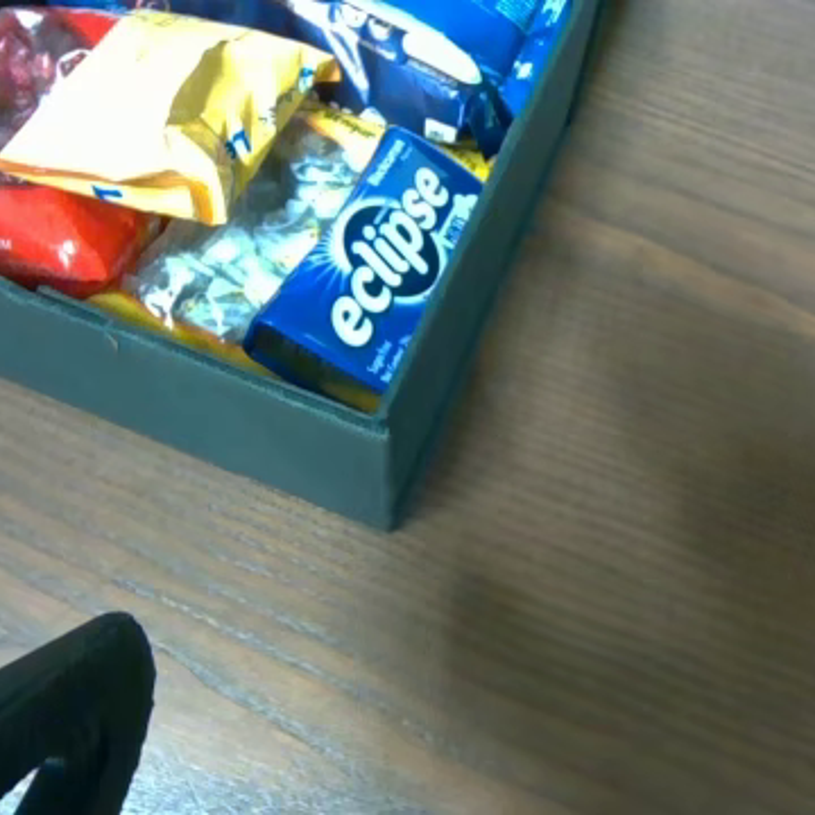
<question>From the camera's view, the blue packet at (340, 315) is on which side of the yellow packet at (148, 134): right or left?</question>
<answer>right</answer>
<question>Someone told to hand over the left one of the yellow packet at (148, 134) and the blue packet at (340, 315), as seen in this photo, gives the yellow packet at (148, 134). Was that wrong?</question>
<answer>no</answer>
